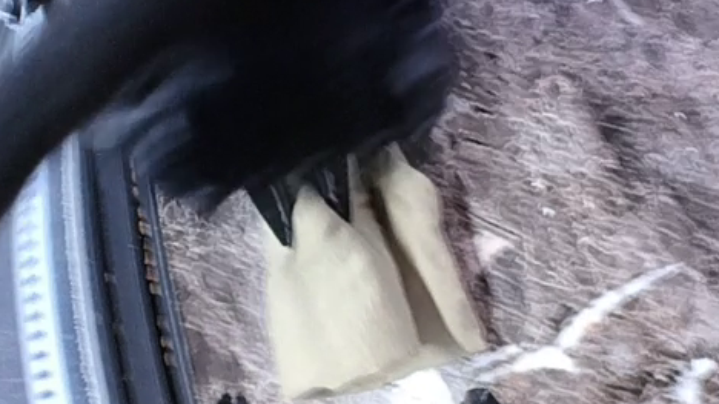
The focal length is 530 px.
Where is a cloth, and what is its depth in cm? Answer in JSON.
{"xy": [369, 306], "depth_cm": 13.8}
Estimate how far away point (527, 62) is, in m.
0.170
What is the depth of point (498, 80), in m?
0.174
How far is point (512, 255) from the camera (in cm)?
15.7
